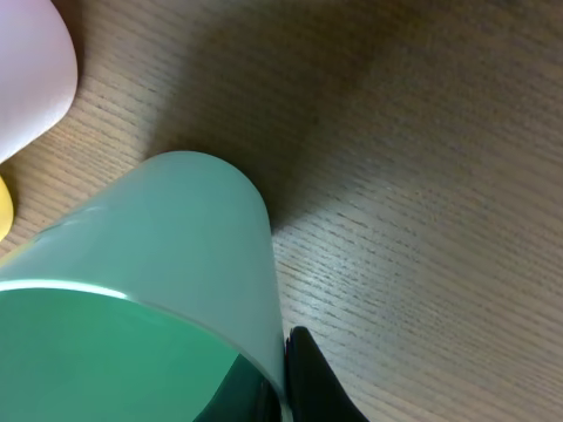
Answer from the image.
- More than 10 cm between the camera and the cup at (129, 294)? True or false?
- false
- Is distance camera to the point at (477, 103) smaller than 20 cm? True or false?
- true
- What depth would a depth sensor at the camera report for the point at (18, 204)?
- Approximately 16.8 cm.
